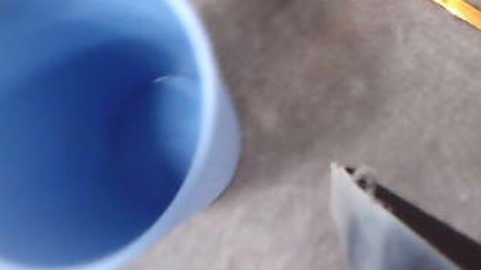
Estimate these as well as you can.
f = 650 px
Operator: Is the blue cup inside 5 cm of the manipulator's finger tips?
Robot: No.
